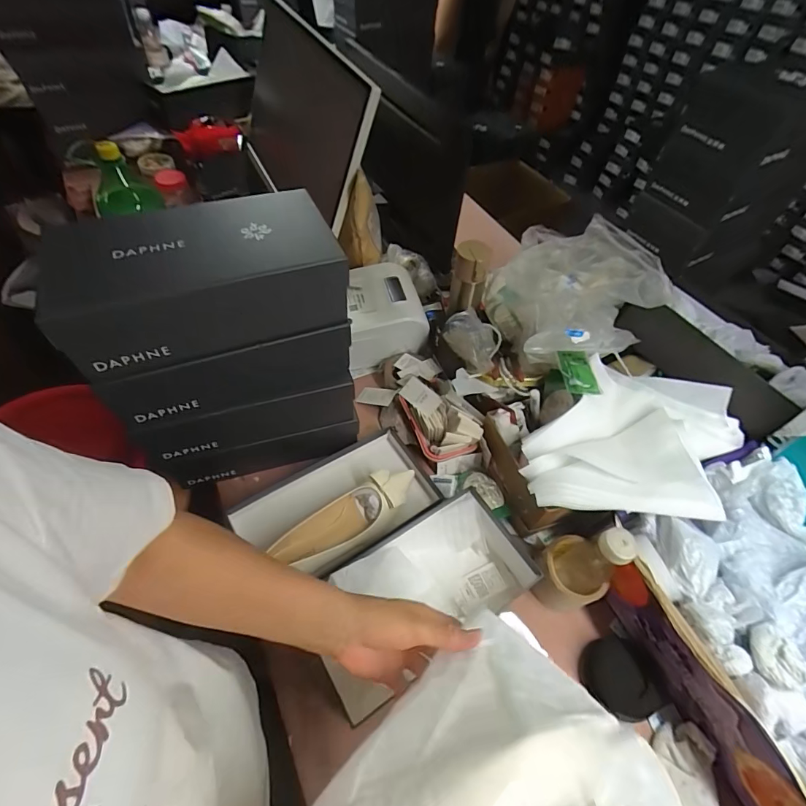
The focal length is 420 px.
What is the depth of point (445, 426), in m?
0.705
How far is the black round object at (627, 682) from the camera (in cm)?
55.0
